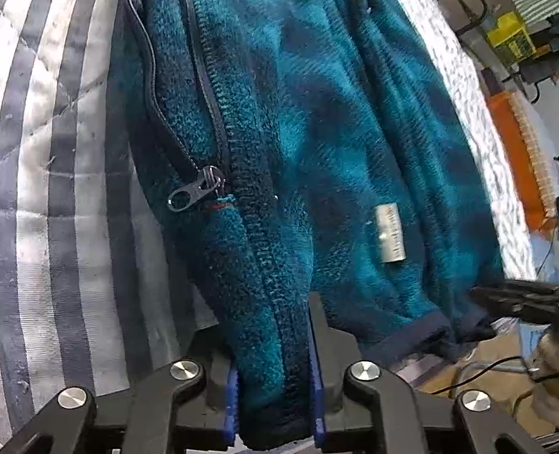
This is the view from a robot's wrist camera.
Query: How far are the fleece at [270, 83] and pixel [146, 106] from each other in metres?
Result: approx. 0.058 m
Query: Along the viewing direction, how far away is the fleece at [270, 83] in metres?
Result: approx. 0.137 m
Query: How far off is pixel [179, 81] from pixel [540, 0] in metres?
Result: approx. 2.747 m
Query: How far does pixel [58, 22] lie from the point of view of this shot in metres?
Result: approx. 0.112 m
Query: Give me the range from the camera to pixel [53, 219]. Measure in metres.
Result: approx. 0.101 m
